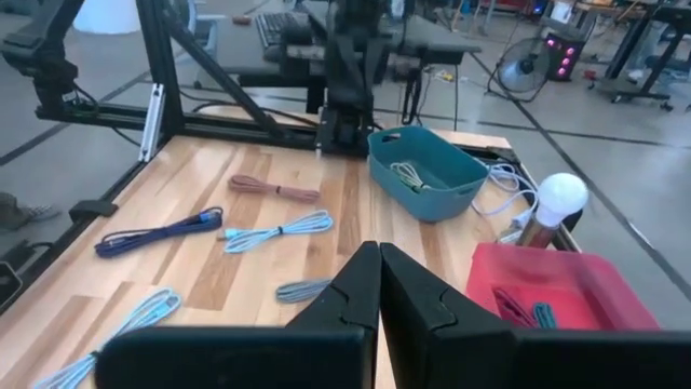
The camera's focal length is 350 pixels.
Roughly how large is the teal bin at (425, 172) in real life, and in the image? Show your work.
Actual span: about 21.2 cm
Opposite edges: (368, 140), (469, 202)
Span in the image = sqrt((469 - 368)^2 + (202 - 140)^2) = 119 px
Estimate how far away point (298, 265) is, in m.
0.488
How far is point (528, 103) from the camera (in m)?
3.813
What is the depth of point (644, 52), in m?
4.316
